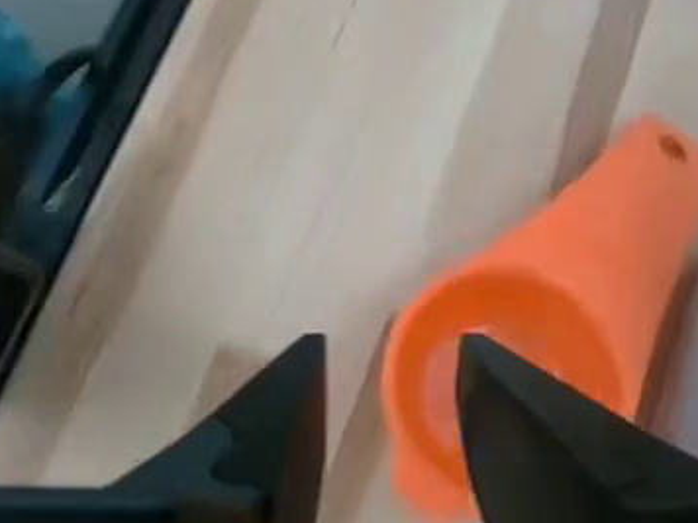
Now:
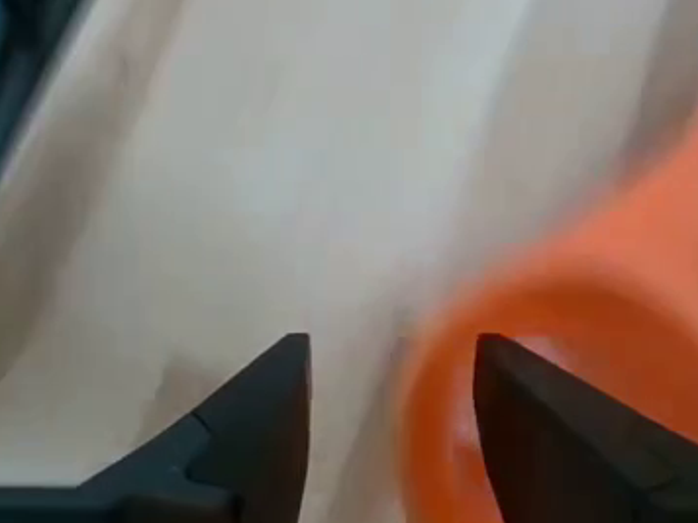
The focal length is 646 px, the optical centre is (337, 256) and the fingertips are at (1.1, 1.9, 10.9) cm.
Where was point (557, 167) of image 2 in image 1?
[498, 196]
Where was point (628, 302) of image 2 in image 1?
[541, 292]
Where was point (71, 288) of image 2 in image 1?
[143, 293]
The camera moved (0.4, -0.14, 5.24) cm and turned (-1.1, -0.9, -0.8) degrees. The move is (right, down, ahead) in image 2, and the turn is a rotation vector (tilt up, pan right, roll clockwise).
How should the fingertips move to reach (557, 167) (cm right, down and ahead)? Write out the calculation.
In image 1: (498, 196)
Lens distortion: small
Without the rotation = (498, 196) rotated by (1.1, 0.9, 0.8) degrees = (510, 186)
Shift in x = 510 − 557 = -47 px
Pixels from centre = 510 − 337 = 173 px
Depth = (focal length × move right − pixels from centre × move ahead) ÷ shift = (646 × 0.4 − 173 × 5.24) ÷ (-47) = (258.4 − 906.52) ÷ (-47) = -648.12 ÷ (-47) = 13.8 cm
Right of the camera = (x − centre x) × depth ÷ focal length = (557 − 337) × 13.8 ÷ 646 = 4.7 cm
Down from the camera = (y − centre y) × depth ÷ focal length = (167 − 256) × 13.8 ÷ 646 = -1.9 cm
From the fingertips = (right, down, depth) − fingertips = (4.7, -1.9, 13.8) − (1.1, 1.9, 10.9) = (3.6, -3.8, 2.9) cm
Between the fingers? no
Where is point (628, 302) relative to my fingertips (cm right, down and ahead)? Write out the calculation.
In image 1: (541, 292)
Lens distortion: small
Without the rotation = (541, 292) rotated by (1.1, 0.9, 0.8) degrees = (552, 283)
Shift in x = 552 − 628 = -76 px
Pixels from centre = 552 − 337 = 215 px
Depth = (focal length × move right − pixels from centre × move ahead) ÷ shift = (646 × 0.4 − 215 × 5.24) ÷ (-76) = (258.4 − 1126.6) ÷ (-76) = -868.2 ÷ (-76) = 11.4 cm
Right of the camera = (x − centre x) × depth ÷ focal length = (628 − 337) × 11.4 ÷ 646 = 5.1 cm
Down from the camera = (y − centre y) × depth ÷ focal length = (302 − 256) × 11.4 ÷ 646 = 0.8 cm
From the fingertips = (right, down, depth) − fingertips = (5.1, 0.8, 11.4) − (1.1, 1.9, 10.9) = (4.0, -1.1, 0.5) cm
Between the fingers? maybe
